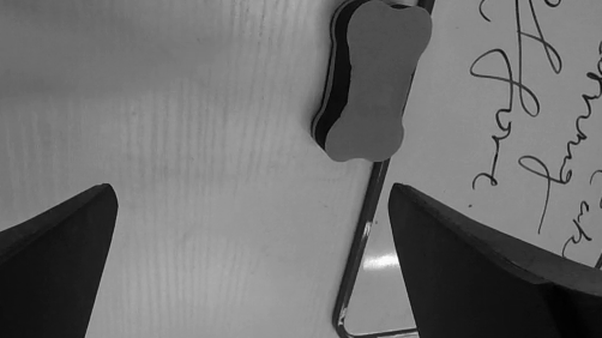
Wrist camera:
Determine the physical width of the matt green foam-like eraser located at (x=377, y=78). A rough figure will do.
0.04 metres
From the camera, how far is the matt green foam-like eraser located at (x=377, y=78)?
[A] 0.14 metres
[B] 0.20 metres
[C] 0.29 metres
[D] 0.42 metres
[B] 0.20 metres
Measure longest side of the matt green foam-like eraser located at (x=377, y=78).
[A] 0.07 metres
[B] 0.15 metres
[A] 0.07 metres
